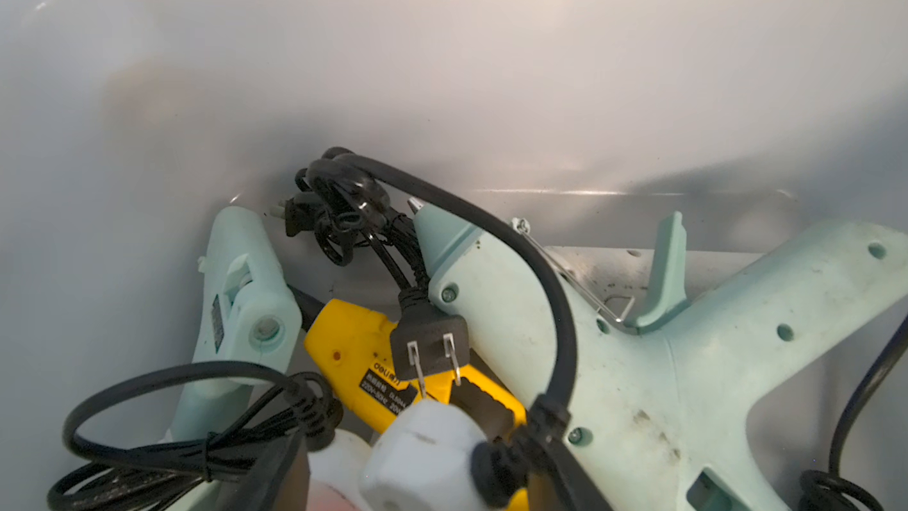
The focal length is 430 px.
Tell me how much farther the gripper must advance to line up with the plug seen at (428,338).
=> ~0.048 meters
